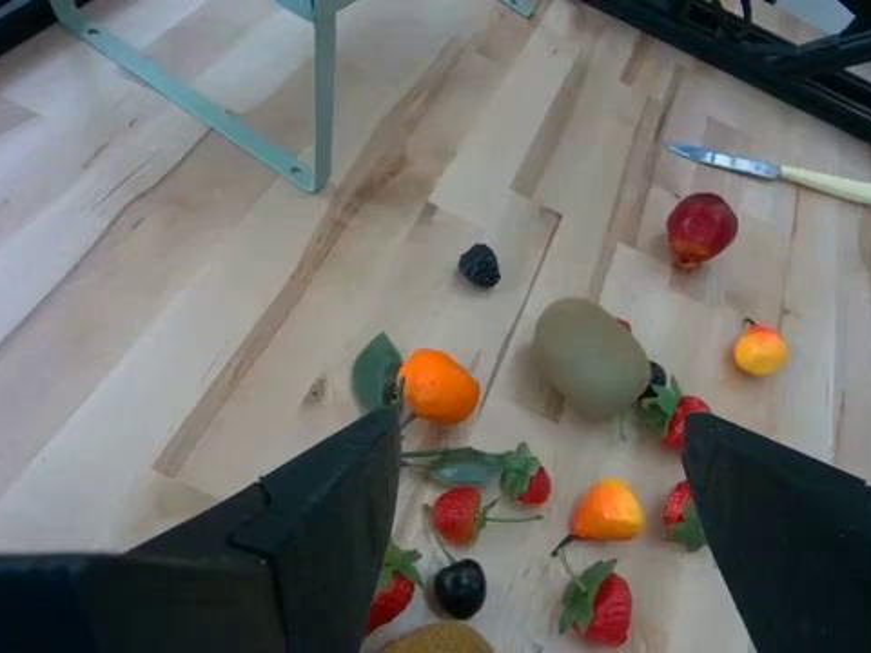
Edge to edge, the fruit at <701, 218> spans 4.8 cm.
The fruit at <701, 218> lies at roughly 40.3 cm from the camera.
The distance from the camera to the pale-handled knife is 51.4 cm.
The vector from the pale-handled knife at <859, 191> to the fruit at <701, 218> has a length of 21.7 cm.
